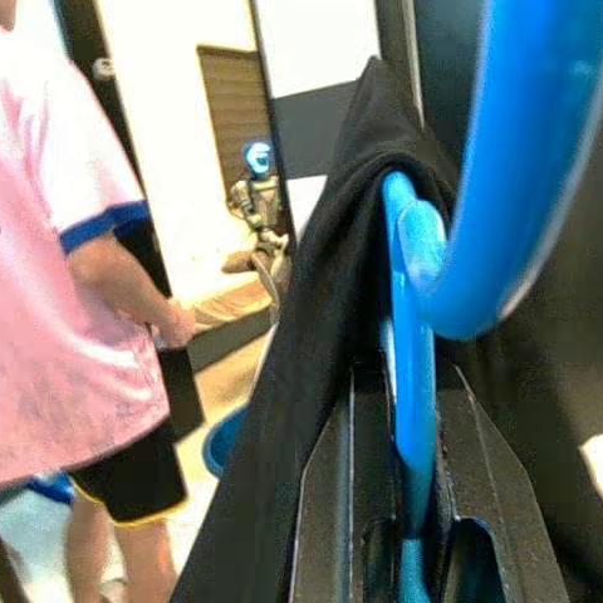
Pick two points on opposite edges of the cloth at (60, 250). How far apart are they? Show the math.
Real span: about 60.9 cm
Edges: (60, 58), (60, 466)
Span in the image = 466 - 58 = 408 px
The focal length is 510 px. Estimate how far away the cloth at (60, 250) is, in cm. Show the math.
Depth = focal length * real span / span in the image = 510 * 60.9 / 408 = 76.1 cm
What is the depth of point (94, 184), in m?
0.718
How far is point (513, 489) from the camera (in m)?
0.067
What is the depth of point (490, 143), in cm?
6.2
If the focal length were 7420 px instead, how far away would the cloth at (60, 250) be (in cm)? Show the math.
Depth = focal length * real span / span in the image = 7420 * 60.9 / 408 = 1107.5 cm
